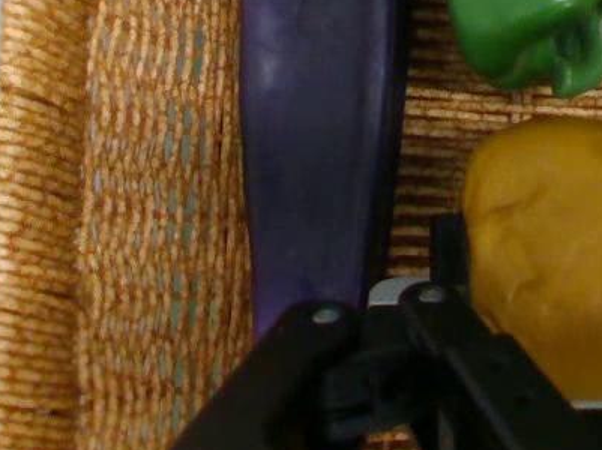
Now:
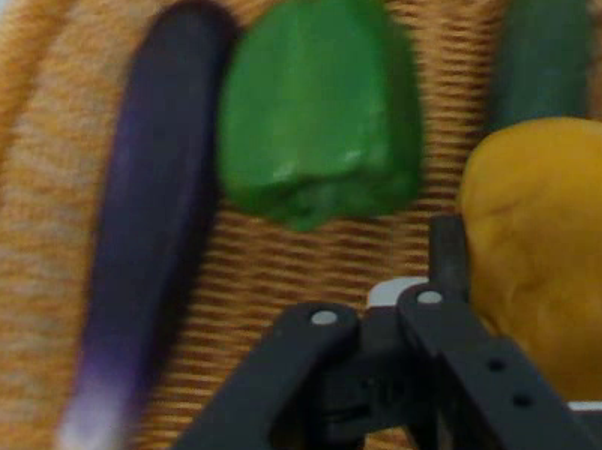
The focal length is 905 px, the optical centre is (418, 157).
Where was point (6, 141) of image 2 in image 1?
[81, 9]
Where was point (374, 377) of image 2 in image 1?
moved
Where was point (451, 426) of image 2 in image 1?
on the gripper
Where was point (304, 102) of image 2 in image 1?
out of view
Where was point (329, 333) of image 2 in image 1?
on the gripper
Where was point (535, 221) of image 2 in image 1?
moved
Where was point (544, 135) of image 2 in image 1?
moved
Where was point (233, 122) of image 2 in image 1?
out of view
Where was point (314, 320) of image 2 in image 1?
on the gripper
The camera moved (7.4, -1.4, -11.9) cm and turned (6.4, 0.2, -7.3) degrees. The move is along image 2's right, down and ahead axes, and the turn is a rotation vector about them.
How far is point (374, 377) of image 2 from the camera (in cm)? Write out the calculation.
In image 1: it moved, so can't triangulate
Estimated depth ≈ 14.1 cm
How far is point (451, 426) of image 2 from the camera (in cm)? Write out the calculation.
In image 1: it moves with the camera, so can't triangulate
Estimated depth ≈ 12.1 cm
